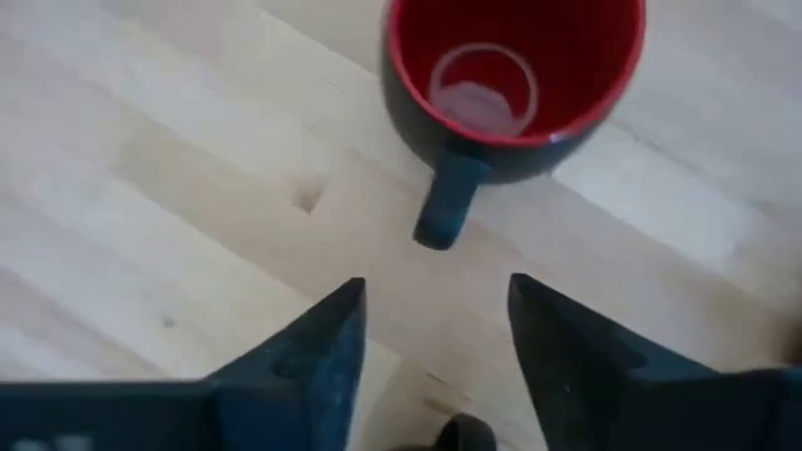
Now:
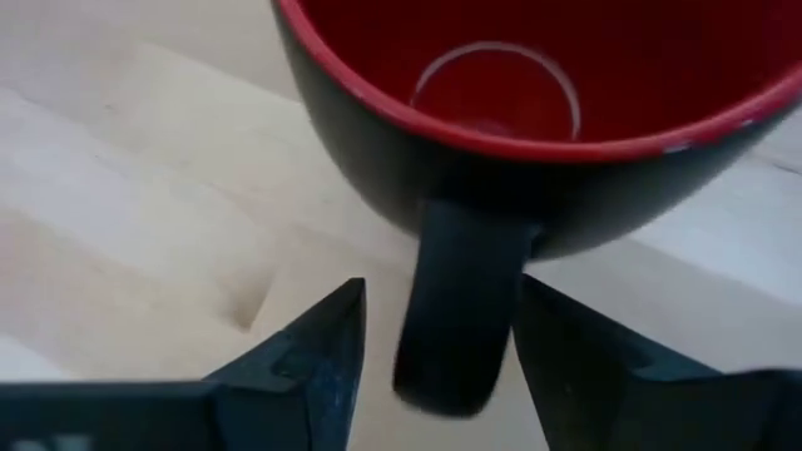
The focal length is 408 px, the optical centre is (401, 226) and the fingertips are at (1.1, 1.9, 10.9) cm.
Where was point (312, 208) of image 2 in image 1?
[360, 140]
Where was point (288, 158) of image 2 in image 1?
[345, 103]
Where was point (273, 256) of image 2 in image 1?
[331, 167]
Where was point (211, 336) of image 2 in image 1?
[284, 213]
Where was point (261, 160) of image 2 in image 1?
[326, 102]
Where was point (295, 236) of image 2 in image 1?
[346, 157]
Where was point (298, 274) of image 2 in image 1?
[346, 181]
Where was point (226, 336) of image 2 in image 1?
[294, 214]
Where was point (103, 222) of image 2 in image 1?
[212, 131]
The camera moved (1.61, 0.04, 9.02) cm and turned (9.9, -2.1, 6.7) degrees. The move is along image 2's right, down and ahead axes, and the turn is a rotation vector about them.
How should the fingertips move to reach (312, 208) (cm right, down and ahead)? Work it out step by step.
Match in image 1: (360, 140)
Lens distortion: small
With the camera's turn undone = (360, 140) rotated by (-9.9, 2.1, -6.7) degrees = (370, 216)
Shift in x = 370 - 312 = 58 px
Pixels from centre = 370 - 401 = -31 px
Depth = (focal length × move right - pixels from centre × move ahead) / shift = (408 × 1.61 - (-31) × 9.02) / 58 = (656.88 - (-279.62)) / 58 = 936.5 / 58 = 16.1 cm
Right of the camera = (x - centre x) × depth / focal length = (312 - 401) × 16.1 / 408 = -3.5 cm
Down from the camera = (y - centre y) × depth / focal length = (208 - 226) × 16.1 / 408 = -0.7 cm
Offset = (right, down, depth) - fingertips = (-3.5, -0.7, 16.1) - (1.1, 1.9, 10.9) = (-4.6, -2.6, 5.2) cm
Between the fingers? no
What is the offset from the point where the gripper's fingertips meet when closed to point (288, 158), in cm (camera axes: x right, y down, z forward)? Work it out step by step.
Match in image 1: (345, 103)
Lens distortion: small
With the camera's turn undone = (345, 103) rotated by (-9.9, 2.1, -6.7) degrees = (352, 183)
Shift in x = 352 - 288 = 64 px
Pixels from centre = 352 - 401 = -49 px
Depth = (focal length × move right - pixels from centre × move ahead) / shift = (408 × 1.61 - (-49) × 9.02) / 64 = (656.88 - (-441.98)) / 64 = 1098.86 / 64 = 17.2 cm
Right of the camera = (x - centre x) × depth / focal length = (288 - 401) × 17.2 / 408 = -4.8 cm
Down from the camera = (y - centre y) × depth / focal length = (158 - 226) × 17.2 / 408 = -2.9 cm
Offset = (right, down, depth) - fingertips = (-4.8, -2.9, 17.2) - (1.1, 1.9, 10.9) = (-5.9, -4.8, 6.3) cm
Between the fingers? no
